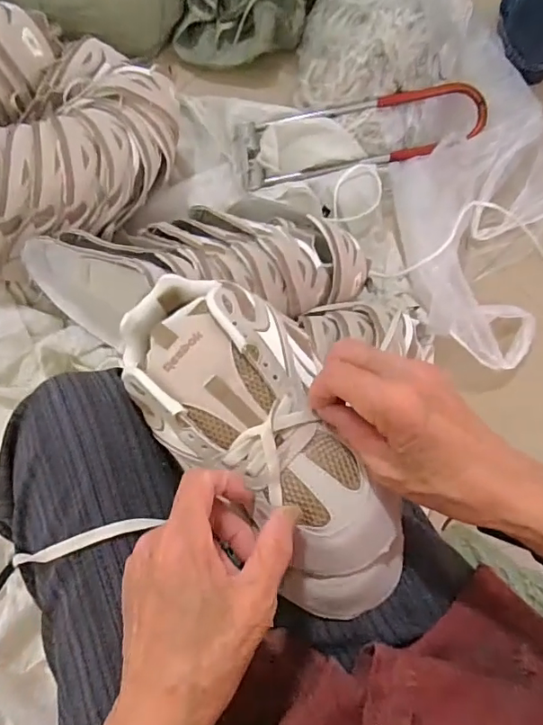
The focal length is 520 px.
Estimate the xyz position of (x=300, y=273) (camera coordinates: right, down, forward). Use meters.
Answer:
(0.038, -0.116, 0.678)

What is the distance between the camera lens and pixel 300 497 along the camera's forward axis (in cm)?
32.0

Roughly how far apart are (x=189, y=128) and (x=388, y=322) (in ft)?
1.60

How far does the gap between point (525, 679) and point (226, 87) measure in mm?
912

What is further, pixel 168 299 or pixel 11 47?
pixel 11 47

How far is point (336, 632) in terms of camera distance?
342mm

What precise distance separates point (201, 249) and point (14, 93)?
371mm

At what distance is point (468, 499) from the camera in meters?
0.27

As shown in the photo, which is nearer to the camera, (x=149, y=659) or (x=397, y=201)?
(x=149, y=659)

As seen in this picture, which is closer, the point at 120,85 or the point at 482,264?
the point at 120,85

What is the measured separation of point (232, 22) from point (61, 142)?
0.42m

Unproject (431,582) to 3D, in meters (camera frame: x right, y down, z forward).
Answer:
(0.108, 0.147, 0.346)

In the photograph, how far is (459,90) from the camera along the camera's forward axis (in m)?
0.80

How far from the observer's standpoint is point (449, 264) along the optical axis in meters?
0.71

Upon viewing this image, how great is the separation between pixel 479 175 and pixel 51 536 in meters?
0.75

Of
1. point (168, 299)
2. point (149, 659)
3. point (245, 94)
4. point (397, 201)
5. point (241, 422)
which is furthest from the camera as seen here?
point (245, 94)

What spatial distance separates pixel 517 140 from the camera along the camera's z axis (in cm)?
78.4

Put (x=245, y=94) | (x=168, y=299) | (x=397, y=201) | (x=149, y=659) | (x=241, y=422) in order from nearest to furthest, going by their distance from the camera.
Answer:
(x=149, y=659), (x=241, y=422), (x=168, y=299), (x=397, y=201), (x=245, y=94)

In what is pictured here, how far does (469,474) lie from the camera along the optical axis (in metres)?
0.27

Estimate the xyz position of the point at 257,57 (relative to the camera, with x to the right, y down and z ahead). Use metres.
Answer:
(-0.023, -0.502, 0.847)

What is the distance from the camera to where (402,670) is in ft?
0.97

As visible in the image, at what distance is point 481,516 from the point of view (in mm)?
271

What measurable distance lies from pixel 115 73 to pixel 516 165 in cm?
62.3
